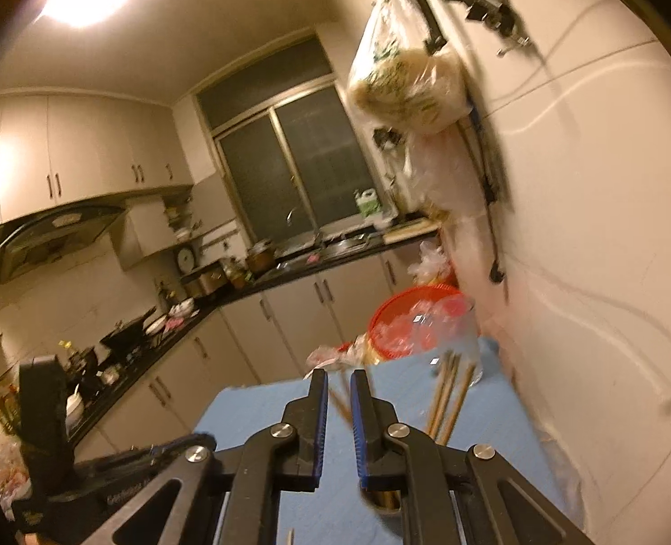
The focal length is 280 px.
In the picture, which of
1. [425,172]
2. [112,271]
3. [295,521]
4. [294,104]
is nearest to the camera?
[295,521]

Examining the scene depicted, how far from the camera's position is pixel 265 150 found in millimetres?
2013

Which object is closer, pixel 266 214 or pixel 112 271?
pixel 112 271

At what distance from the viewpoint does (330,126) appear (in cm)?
191.5

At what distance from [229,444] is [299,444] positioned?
1.781 ft

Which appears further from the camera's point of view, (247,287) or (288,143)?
(288,143)

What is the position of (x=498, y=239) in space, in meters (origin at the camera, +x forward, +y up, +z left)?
(0.572, 0.088, -0.383)

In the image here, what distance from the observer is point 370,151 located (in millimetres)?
1847

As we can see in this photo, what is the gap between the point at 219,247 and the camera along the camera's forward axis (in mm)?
2187

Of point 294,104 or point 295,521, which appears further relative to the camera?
point 294,104

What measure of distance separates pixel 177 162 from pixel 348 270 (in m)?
1.664

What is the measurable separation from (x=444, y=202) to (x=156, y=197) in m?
1.941

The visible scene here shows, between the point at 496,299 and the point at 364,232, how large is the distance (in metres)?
1.304

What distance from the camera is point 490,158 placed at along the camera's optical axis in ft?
1.482

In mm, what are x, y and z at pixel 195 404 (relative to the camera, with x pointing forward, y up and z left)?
(1220, -685, 756)

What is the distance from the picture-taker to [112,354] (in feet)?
3.738

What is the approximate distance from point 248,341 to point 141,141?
5.534ft

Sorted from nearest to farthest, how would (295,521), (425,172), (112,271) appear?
1. (295,521)
2. (425,172)
3. (112,271)

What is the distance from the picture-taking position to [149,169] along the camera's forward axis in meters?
1.547

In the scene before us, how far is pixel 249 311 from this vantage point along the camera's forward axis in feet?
5.564

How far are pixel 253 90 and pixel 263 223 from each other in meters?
1.174

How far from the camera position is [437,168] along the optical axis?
23.02 inches

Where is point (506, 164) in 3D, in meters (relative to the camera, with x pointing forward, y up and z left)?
(0.410, 0.207, -0.307)
